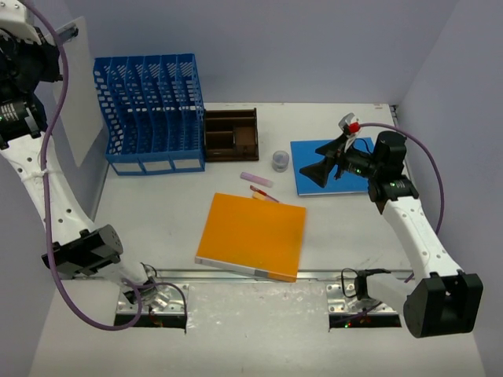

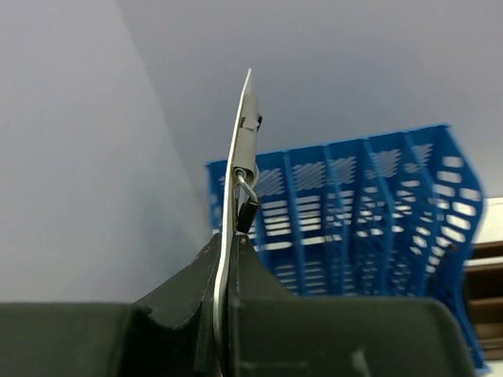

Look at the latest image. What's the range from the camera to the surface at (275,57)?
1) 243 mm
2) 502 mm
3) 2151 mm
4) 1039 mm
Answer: 2
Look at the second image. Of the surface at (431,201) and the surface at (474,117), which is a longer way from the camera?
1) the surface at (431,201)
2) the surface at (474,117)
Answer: 2
